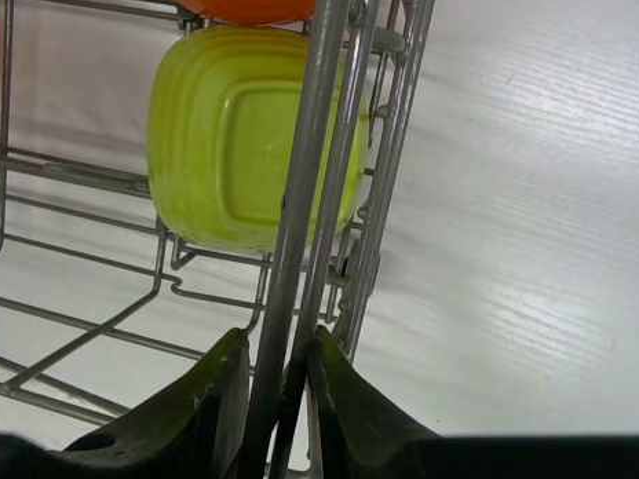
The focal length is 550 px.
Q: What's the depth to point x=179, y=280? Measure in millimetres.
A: 346mm
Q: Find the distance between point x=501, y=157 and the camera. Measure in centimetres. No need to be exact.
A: 30cm
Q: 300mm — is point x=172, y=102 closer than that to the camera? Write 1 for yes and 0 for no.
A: 1
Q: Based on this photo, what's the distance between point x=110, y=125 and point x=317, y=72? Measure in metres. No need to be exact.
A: 0.26m
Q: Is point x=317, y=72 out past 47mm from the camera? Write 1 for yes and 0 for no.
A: 1
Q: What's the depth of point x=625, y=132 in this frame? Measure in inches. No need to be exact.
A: 11in
